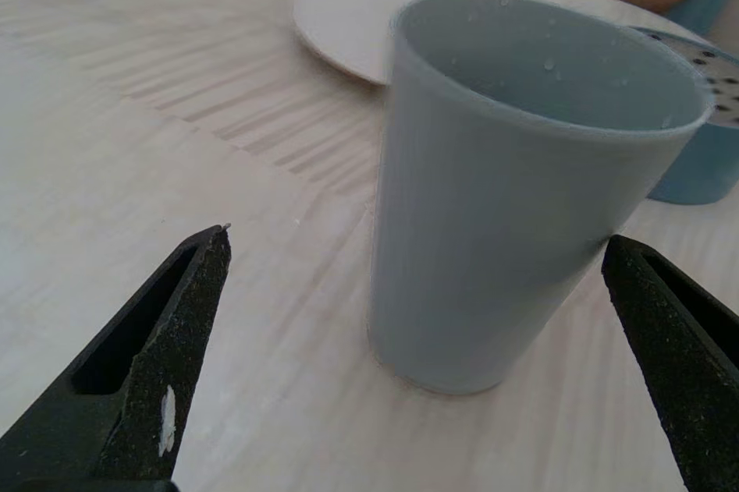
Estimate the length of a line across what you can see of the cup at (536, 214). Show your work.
Real size ≈ 10.6 cm
Edges: (522, 353), (559, 6)
Size in pixels = √((559 − 522)² + (353 − 6)²) = 349 px
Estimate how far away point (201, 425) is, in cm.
16.4
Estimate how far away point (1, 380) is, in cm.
16.7
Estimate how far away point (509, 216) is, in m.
0.117
